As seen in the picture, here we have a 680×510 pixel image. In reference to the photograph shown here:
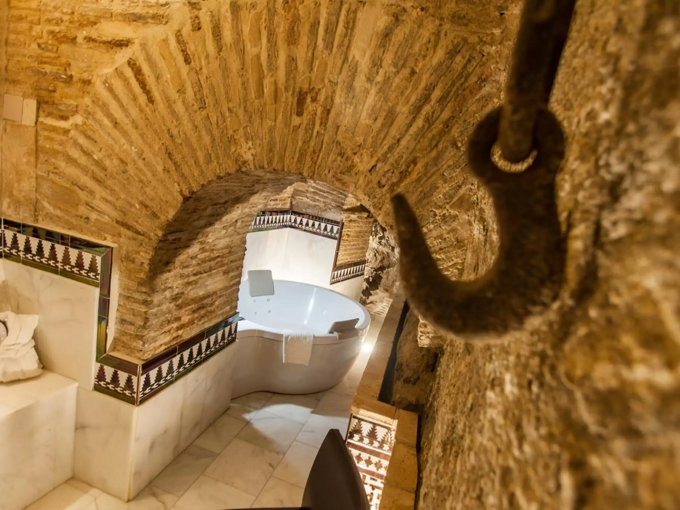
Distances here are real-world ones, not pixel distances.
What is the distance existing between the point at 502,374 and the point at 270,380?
356 centimetres

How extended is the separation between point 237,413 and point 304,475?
86 centimetres

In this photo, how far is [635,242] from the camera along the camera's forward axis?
0.87ft

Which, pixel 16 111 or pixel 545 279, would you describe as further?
pixel 16 111

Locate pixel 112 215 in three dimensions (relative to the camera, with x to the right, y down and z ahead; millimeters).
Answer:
(-1204, -210, 2057)

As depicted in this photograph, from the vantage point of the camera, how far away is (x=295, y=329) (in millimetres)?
4605

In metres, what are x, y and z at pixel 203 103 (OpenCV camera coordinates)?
(-0.58, -0.64, 1.64)

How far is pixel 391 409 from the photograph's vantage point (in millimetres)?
1721

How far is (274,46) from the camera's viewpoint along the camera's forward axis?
144 centimetres

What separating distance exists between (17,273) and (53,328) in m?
0.41

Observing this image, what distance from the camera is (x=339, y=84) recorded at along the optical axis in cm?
139

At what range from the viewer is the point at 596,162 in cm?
33

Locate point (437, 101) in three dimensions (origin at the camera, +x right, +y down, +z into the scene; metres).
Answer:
(0.32, -0.50, 1.25)

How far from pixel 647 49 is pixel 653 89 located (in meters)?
0.04

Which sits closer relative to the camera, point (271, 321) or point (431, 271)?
point (431, 271)

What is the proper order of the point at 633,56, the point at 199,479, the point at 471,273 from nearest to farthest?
the point at 633,56 → the point at 471,273 → the point at 199,479

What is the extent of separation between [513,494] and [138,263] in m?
2.16

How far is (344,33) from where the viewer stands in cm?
132

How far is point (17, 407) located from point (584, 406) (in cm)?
279

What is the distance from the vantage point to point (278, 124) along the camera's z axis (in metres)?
1.54

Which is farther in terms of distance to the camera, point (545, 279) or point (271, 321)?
point (271, 321)

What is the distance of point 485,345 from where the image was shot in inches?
22.0

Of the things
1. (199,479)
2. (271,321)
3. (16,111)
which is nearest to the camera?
(16,111)
